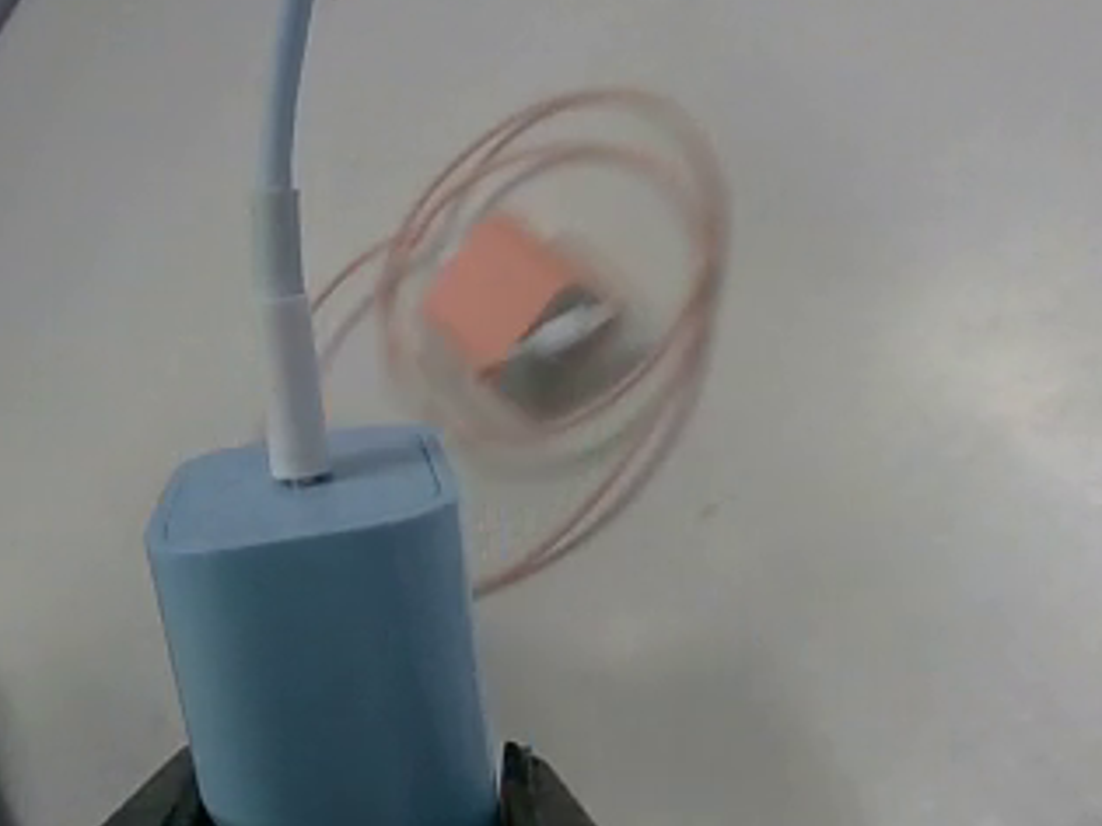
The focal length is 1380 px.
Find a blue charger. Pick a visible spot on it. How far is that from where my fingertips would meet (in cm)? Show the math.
Where the fingertips would meet: pixel (366, 780), depth ≈ 14.9 cm
Blue charger: pixel (313, 600), depth ≈ 11.4 cm
Forward = object depth − fingertip depth = 11.4 − 14.9 = -3.5 cm
Right of the fingertips ≈ -0.3 cm
Down from the fingertips ≈ -1.9 cm
Straight-line distance = √(forward² + right² + down²) = √((-3.5)² + (-0.3)² + (-1.9)²) = 4.0 cm
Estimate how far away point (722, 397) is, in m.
0.372
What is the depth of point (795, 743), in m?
0.337
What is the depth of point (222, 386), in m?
0.514
